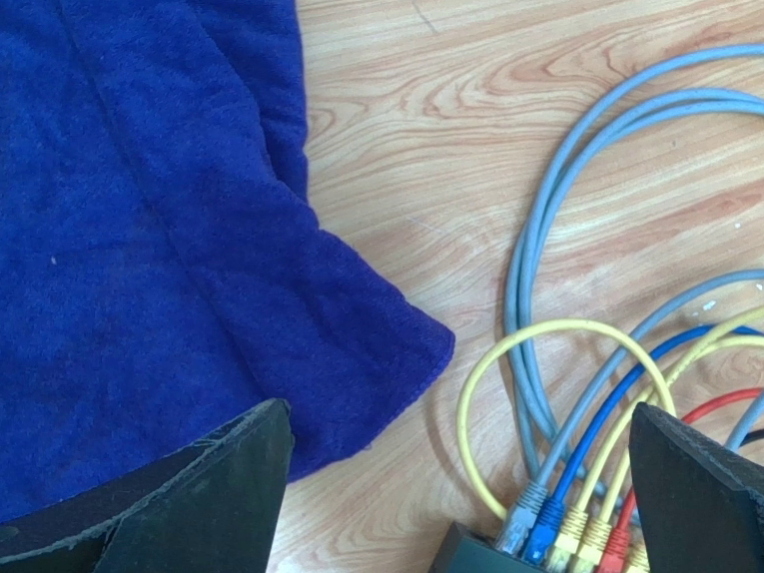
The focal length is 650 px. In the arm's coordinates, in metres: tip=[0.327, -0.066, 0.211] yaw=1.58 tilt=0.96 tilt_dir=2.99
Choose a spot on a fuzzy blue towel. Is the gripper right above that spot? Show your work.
Fuzzy blue towel: at (85, 245)
Where the gripper would land: (382, 401)
Offset right in the picture ≈ -0.142 m
Offset up in the picture ≈ 0.074 m
Picture right, in the arm's axes = (cos(yaw), sin(yaw)) = (cos(1.58), sin(1.58)) = (-0.009, 1.000)
Picture up, in the arm's axes = (-sin(yaw), cos(yaw)) = (-1.000, -0.009)
Move = offset right × picture right + offset up × picture up = -0.142 × (-0.009, 1.000) + 0.074 × (-1.000, -0.009) = (-0.073, -0.143) m
Target = tip + move = (0.327, -0.066) + (-0.073, -0.143) = (0.254, -0.209) m
Length of the move = √((-0.073)² + (-0.143)²) = 0.161 m
Lined up (within 0.02 m)? 0.161 ≥ 0.02, so no
